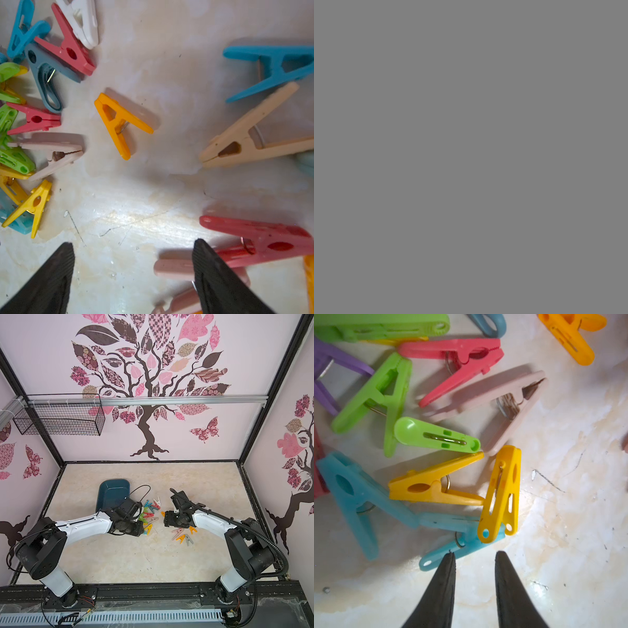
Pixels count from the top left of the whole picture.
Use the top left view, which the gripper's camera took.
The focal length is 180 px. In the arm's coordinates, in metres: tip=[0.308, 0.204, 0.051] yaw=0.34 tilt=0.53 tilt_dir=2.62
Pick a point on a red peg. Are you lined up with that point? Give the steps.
Red peg: at (263, 239)
Spot straight below the gripper: (156, 219)
Gap right in the image ≈ 0.067 m
Gap up in the image ≈ 0.005 m, ignoring height (the point only appears below the landing spot because of the viewpoint)
Image right, in the arm's axes = (cos(yaw), sin(yaw)) = (cos(0.34), sin(0.34)) = (0.943, 0.333)
Image up, in the arm's axes = (-sin(yaw), cos(yaw)) = (-0.333, 0.943)
Move = gap right × image right + gap up × image up = 0.067 × (0.943, 0.333) + 0.005 × (-0.333, 0.943) = (0.062, 0.027) m
Target = tip + move = (0.308, 0.204) + (0.062, 0.027) = (0.370, 0.231) m
Length of the move = √(0.062² + 0.027²) = 0.068 m
Lined up (within 0.02 m)? 0.068 ≥ 0.02, so no
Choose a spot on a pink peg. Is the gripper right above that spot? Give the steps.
Pink peg: at (174, 268)
Spot straight below the gripper: (156, 219)
Gap right in the image ≈ 0.015 m
Gap up in the image ≈ -0.029 m
Image right, in the arm's axes = (cos(yaw), sin(yaw)) = (cos(0.34), sin(0.34)) = (0.943, 0.333)
Image up, in the arm's axes = (-sin(yaw), cos(yaw)) = (-0.333, 0.943)
Move = gap right × image right + gap up × image up = 0.015 × (0.943, 0.333) + (-0.029) × (-0.333, 0.943) = (0.024, -0.022) m
Target = tip + move = (0.308, 0.204) + (0.024, -0.022) = (0.332, 0.182) m
Length of the move = √(0.024² + (-0.022)²) = 0.033 m
Lined up (within 0.02 m)? 0.033 ≥ 0.02, so no
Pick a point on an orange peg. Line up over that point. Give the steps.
Orange peg: at (122, 122)
Spot straight below the gripper: (156, 219)
Gap right in the image ≈ -0.025 m
Gap up in the image ≈ 0.069 m
Image right, in the arm's axes = (cos(yaw), sin(yaw)) = (cos(0.34), sin(0.34)) = (0.943, 0.333)
Image up, in the arm's axes = (-sin(yaw), cos(yaw)) = (-0.333, 0.943)
Move = gap right × image right + gap up × image up = -0.025 × (0.943, 0.333) + 0.069 × (-0.333, 0.943) = (-0.047, 0.057) m
Target = tip + move = (0.308, 0.204) + (-0.047, 0.057) = (0.261, 0.261) m
Length of the move = √((-0.047)² + 0.057²) = 0.074 m
Lined up already (within 0.02 m)? 0.074 ≥ 0.02, so no
